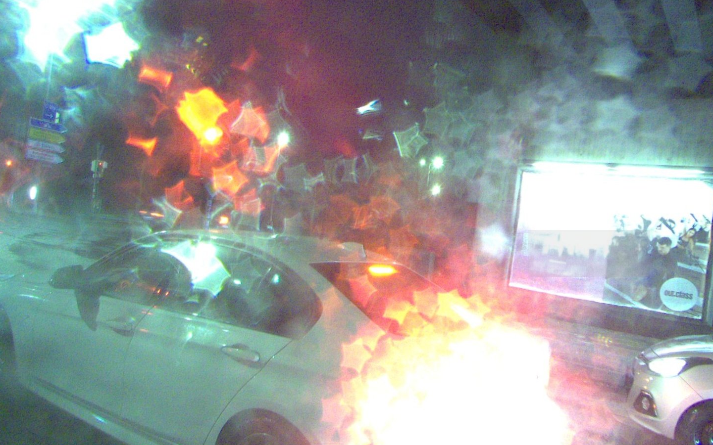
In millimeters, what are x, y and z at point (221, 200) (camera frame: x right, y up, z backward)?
(-3469, 544, -12673)

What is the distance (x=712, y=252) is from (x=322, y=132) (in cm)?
2281

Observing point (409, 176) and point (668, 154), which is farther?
point (409, 176)

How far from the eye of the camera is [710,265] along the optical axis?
8843 mm

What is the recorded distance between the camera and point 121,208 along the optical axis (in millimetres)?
50314

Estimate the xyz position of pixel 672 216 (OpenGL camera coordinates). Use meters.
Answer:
(6.09, 0.11, -9.21)

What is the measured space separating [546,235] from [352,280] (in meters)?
8.61

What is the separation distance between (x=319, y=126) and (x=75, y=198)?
99.7 ft

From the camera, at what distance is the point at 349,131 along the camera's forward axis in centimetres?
2894

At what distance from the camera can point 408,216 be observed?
17737 millimetres

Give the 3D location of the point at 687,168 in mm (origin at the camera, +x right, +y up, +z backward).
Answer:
(5976, 931, -8683)

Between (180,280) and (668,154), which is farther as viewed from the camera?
(668,154)

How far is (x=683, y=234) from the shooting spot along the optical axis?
9.10 m

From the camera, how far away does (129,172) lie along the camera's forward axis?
50121mm

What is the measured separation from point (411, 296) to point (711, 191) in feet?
28.4

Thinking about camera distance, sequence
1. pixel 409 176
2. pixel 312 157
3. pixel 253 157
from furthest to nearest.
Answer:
1. pixel 253 157
2. pixel 409 176
3. pixel 312 157

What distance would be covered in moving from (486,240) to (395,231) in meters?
5.28

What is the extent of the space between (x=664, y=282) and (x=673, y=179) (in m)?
1.90

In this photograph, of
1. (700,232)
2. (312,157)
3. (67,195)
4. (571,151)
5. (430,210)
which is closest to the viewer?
(700,232)

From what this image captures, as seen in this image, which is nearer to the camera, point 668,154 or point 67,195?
point 668,154

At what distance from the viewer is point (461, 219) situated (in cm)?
1582

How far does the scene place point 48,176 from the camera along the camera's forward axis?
4855 cm

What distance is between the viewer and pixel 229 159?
41.2 ft
